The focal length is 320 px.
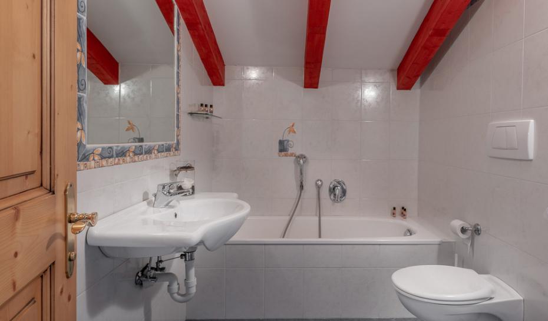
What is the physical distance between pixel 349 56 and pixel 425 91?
2.52 feet

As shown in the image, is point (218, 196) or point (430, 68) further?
point (430, 68)

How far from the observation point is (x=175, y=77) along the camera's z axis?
2045mm

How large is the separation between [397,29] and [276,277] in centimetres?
212

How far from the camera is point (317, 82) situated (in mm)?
2949

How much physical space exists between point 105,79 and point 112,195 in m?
0.47

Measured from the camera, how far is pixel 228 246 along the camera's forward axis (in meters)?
2.31

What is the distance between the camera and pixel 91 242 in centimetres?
109

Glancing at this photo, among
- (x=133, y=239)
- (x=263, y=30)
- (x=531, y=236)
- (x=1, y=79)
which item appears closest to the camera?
(x=1, y=79)

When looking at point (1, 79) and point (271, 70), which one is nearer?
point (1, 79)

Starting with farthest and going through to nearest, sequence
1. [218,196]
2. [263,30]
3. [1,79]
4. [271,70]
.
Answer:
[271,70] → [263,30] → [218,196] → [1,79]

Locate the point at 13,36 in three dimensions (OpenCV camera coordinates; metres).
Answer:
(-0.43, -0.20, 0.52)

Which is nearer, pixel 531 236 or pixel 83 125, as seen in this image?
pixel 83 125

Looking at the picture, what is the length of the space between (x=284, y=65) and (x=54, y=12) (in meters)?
2.52

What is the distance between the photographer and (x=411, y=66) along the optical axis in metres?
2.69

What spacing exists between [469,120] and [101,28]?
219 centimetres

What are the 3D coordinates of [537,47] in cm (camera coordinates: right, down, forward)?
(128, -55, 155)

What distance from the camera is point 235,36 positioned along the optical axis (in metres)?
2.65

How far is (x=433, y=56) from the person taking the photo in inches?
101

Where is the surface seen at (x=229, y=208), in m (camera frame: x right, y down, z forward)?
(-0.24, 0.26, 1.73)

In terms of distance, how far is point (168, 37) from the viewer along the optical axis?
196cm

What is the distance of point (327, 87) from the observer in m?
3.05

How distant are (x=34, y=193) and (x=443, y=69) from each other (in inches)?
109
